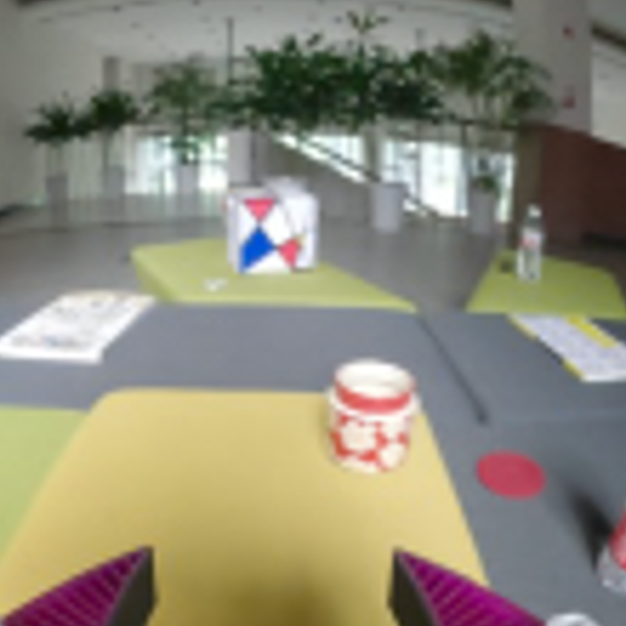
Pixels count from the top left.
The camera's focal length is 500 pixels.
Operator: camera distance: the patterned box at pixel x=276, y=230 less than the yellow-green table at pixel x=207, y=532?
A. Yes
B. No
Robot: B
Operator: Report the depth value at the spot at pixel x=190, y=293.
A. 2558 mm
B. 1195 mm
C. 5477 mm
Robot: B
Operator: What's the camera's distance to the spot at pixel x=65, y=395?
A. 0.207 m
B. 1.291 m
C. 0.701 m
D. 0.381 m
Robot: C
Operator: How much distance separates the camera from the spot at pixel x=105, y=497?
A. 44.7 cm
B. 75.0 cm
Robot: A
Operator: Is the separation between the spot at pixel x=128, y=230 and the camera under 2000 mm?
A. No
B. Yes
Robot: A
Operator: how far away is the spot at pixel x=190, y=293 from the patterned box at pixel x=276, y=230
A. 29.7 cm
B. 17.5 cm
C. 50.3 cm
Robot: A
